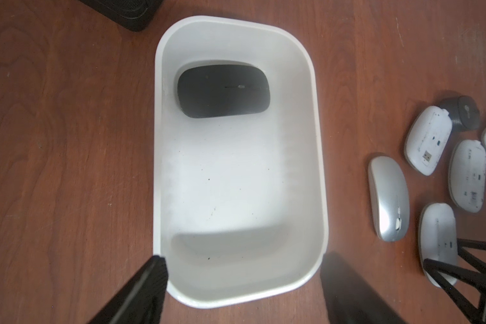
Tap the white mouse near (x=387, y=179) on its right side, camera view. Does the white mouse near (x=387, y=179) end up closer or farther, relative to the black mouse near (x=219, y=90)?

closer

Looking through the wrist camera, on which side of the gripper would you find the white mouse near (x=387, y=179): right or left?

right

